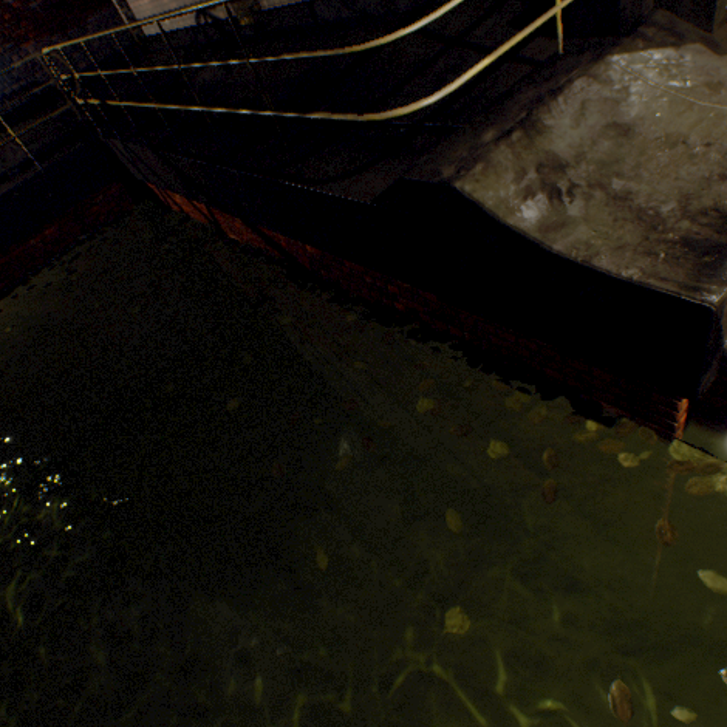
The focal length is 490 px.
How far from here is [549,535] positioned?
545 cm

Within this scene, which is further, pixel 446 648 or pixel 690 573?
pixel 446 648

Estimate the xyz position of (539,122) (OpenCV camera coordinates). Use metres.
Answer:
(1.00, -1.37, 2.80)

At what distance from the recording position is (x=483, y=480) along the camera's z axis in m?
5.81

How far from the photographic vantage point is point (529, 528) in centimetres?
576

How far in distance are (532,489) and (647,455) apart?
218cm

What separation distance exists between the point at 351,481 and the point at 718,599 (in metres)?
4.62

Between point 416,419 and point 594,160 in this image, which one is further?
point 416,419

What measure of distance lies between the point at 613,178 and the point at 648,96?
749 mm

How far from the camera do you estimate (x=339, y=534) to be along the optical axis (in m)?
7.36

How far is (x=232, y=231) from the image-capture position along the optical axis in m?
6.33

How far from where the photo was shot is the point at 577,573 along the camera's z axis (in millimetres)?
5369

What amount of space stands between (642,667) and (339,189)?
5.24 meters

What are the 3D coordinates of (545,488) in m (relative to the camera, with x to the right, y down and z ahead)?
(1.05, 0.71, 2.92)

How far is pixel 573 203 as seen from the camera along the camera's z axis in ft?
8.41

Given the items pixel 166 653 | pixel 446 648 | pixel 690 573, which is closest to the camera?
pixel 690 573

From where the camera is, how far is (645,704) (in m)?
4.84

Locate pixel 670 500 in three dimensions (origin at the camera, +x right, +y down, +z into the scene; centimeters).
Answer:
(213, 94, 354)

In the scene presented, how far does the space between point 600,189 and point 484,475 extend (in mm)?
3751

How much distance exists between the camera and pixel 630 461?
2.86m

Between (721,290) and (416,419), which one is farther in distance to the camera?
(416,419)

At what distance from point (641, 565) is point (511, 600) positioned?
1912mm

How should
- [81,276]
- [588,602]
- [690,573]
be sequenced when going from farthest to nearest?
[81,276] → [588,602] → [690,573]
